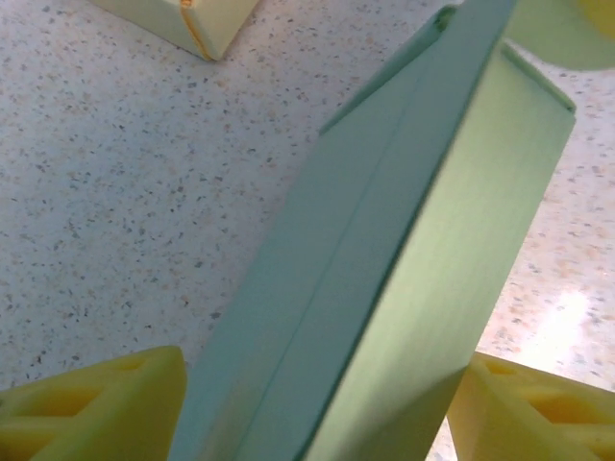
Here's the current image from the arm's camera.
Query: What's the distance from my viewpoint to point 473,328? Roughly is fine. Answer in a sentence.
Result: Point 473,328 sits 3 inches from the camera.
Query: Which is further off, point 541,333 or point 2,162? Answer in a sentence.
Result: Of point 541,333 and point 2,162, the more distant from the viewpoint is point 2,162.
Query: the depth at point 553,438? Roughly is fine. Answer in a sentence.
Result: Measured from the camera, point 553,438 is 2 inches away.
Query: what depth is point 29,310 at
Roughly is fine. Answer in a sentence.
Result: From the viewpoint of this photo, point 29,310 is 7 inches away.
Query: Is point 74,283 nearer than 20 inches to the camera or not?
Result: Yes.
